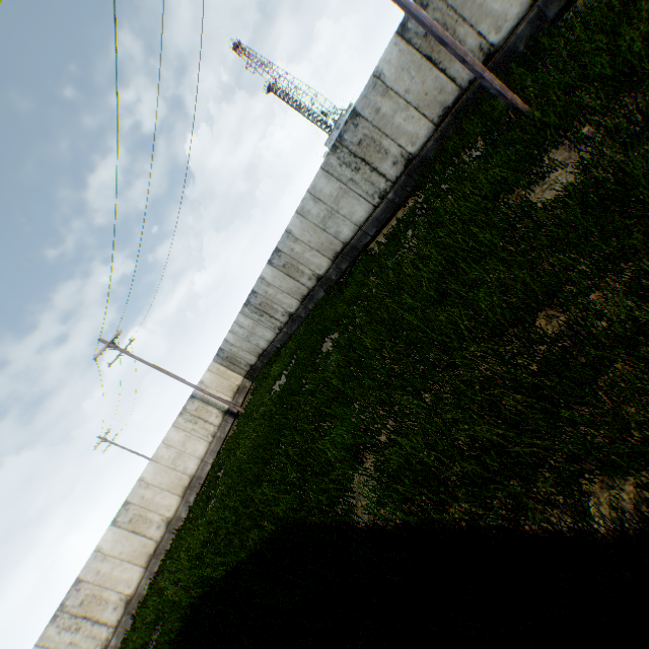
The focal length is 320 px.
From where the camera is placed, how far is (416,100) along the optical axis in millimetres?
11258

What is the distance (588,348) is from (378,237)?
1222 cm

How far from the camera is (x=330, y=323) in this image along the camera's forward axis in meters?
12.6

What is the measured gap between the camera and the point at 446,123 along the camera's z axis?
11.5m

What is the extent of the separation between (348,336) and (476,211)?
196 inches

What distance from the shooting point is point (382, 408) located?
20.5 ft

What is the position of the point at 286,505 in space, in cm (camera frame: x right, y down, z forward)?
(-84, 399, 716)

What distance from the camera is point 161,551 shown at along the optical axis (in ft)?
60.7

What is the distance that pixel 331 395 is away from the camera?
841cm

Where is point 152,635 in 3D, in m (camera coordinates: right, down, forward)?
(-6.81, 12.31, 12.85)

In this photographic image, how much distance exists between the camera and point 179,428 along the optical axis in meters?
22.4

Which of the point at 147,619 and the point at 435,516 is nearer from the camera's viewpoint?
the point at 435,516

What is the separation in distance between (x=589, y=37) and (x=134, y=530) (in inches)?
1036

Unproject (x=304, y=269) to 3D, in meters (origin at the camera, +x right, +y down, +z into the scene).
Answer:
(-1.07, -2.98, 17.50)

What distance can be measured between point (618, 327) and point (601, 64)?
530 cm

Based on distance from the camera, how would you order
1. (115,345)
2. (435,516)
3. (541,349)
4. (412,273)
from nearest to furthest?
(435,516) → (541,349) → (412,273) → (115,345)

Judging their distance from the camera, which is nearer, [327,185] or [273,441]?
[273,441]

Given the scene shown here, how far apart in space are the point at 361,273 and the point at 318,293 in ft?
19.1

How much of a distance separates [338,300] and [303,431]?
6021 millimetres

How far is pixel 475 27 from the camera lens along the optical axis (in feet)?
31.8

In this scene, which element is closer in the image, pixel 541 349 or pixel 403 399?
pixel 541 349

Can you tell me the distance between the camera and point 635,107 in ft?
13.4

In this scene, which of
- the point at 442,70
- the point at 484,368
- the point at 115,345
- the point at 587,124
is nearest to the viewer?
the point at 484,368
